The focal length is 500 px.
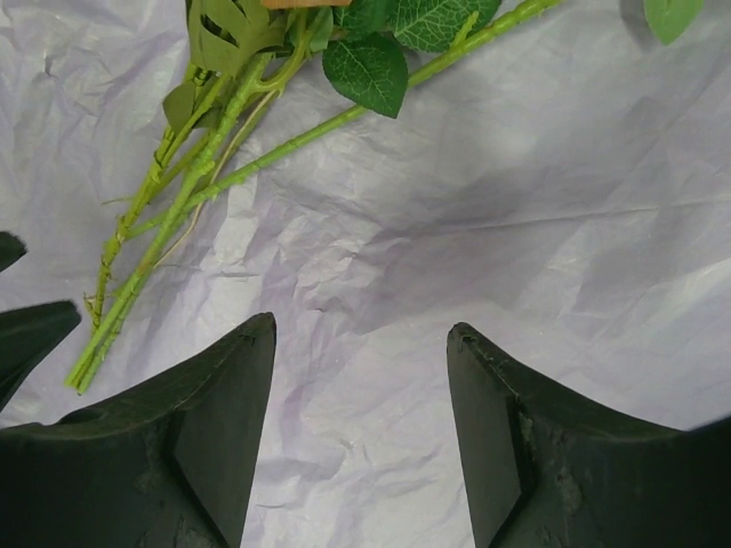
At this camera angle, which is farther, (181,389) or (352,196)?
(352,196)

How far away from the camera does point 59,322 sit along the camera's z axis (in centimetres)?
19.8

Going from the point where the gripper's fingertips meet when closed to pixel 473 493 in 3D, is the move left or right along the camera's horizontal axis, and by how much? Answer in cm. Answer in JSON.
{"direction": "right", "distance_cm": 2.7}

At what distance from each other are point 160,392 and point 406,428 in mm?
179

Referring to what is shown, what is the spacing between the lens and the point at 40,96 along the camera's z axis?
0.883 ft

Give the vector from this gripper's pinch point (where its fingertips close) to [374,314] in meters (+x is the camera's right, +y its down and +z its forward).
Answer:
(0.006, 0.002, 0.086)

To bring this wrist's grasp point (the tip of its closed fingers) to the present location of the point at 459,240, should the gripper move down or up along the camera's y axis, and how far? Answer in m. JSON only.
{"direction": "up", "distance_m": 0.032}

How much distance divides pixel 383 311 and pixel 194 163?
0.372 feet

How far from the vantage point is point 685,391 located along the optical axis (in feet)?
0.644

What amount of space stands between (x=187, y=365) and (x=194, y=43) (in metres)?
0.120

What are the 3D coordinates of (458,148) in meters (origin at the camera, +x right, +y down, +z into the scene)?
(0.040, -0.054, 0.212)

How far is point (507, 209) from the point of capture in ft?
0.679

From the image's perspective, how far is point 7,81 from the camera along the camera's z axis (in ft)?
0.878

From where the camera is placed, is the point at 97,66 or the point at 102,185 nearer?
the point at 97,66

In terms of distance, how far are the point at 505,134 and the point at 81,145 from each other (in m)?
0.231

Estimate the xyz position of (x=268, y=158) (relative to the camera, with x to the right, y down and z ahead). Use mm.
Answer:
(-46, -56, 237)

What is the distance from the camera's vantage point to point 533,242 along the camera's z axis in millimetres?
206

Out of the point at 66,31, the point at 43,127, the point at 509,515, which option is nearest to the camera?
the point at 509,515

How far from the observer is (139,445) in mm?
63

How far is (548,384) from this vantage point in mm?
95

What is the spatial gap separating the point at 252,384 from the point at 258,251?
0.140 metres

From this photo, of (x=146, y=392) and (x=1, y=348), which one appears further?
(x=1, y=348)

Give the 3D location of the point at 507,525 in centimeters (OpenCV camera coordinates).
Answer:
(2.5, 4.5, 8.7)

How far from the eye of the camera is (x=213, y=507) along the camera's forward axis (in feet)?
0.304

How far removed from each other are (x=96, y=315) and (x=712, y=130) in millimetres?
324

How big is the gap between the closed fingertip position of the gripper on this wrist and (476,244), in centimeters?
8.5

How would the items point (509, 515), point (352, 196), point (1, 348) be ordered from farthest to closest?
point (352, 196)
point (1, 348)
point (509, 515)
